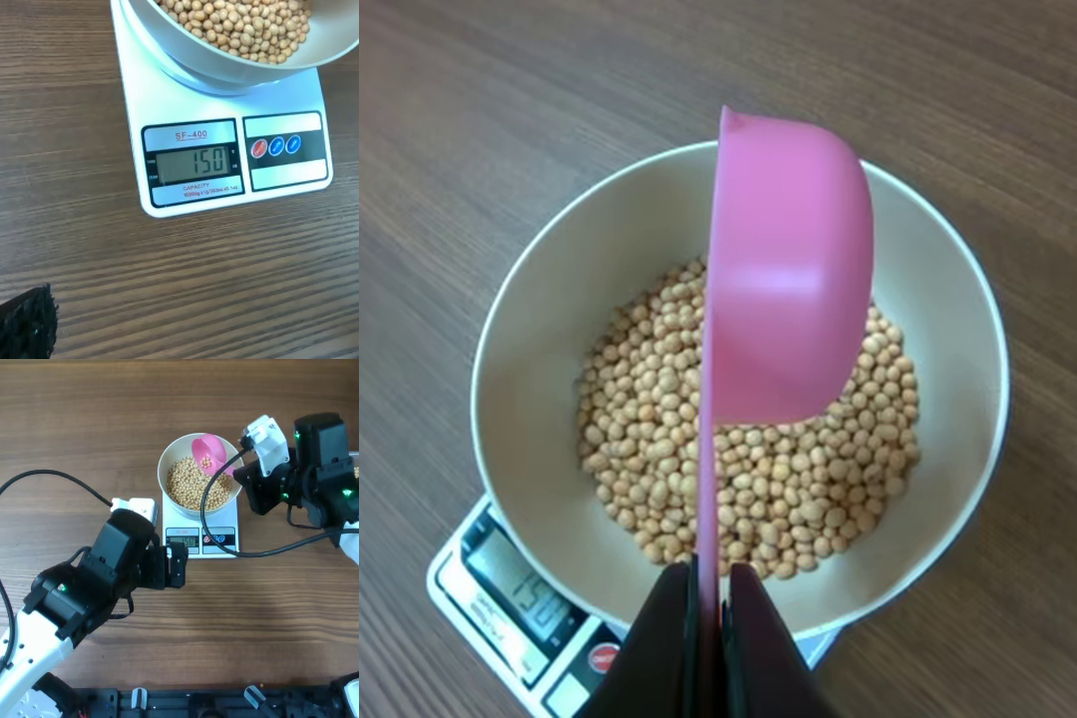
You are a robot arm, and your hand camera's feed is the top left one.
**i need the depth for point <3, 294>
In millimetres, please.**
240 millimetres from the camera.

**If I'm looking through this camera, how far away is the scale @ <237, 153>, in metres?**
It's 0.261 metres away.

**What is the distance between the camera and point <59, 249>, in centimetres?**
I'd say 24.9 centimetres.

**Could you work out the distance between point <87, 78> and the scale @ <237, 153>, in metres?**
I'd say 0.118 metres.

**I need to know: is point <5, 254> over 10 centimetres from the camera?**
Yes

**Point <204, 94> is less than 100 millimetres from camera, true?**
No

